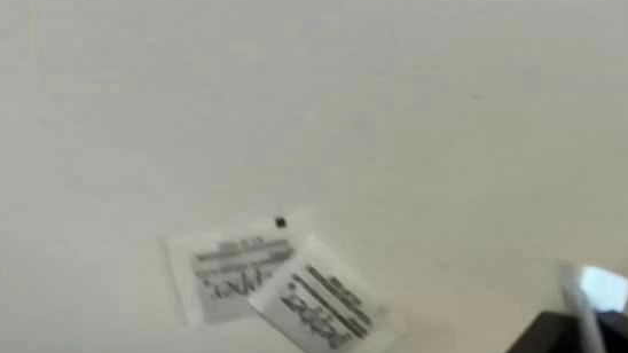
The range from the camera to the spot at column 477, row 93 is 22.1 cm.
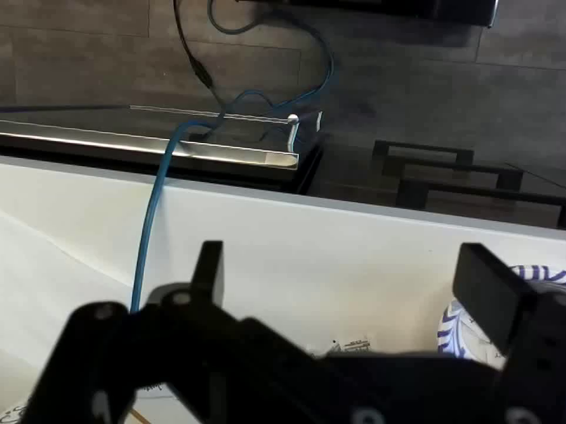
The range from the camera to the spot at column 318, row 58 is 120.2 cm.
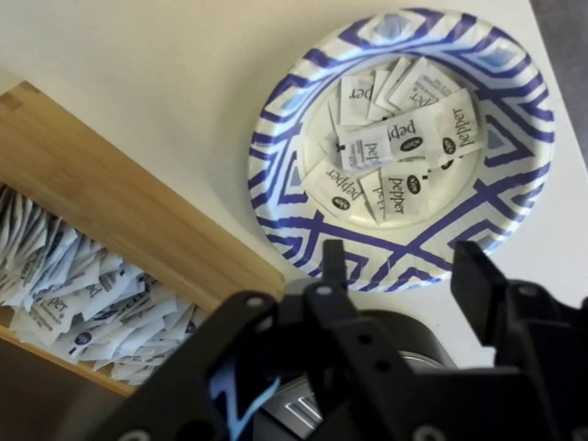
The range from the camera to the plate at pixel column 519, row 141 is 21.6 cm.
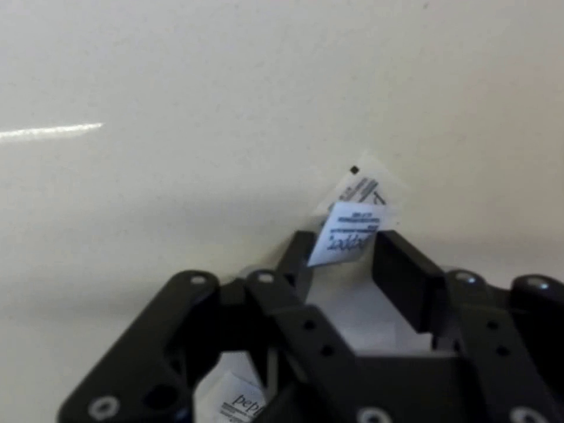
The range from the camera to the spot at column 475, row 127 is 15.6 cm.
